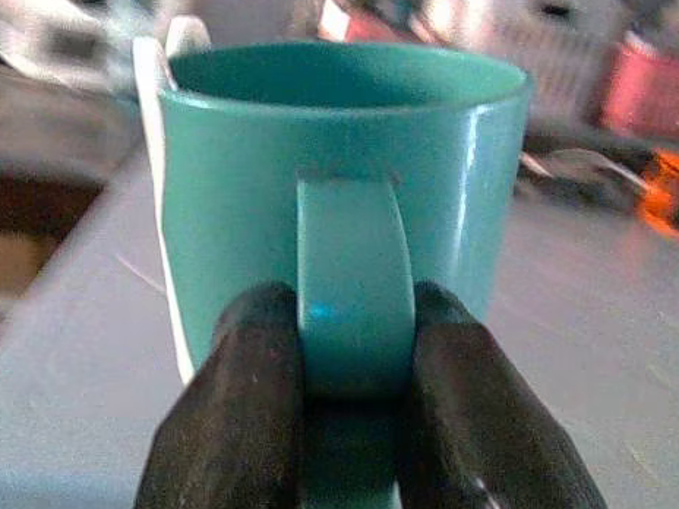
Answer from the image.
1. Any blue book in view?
No.
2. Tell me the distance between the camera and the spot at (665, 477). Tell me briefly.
I'd estimate 28.2 cm.
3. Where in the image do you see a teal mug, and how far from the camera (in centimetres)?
(338, 204), 8.7 cm
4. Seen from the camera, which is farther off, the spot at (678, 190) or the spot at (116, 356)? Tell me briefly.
the spot at (678, 190)
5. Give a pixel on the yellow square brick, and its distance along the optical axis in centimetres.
There isn't a yellow square brick in this view.
